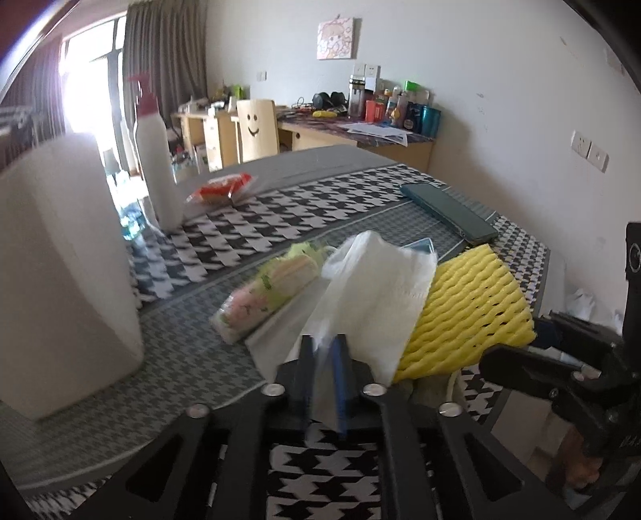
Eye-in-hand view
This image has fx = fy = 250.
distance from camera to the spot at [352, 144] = 65.1 cm
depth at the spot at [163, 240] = 24.5 cm
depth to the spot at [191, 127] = 178.1 cm
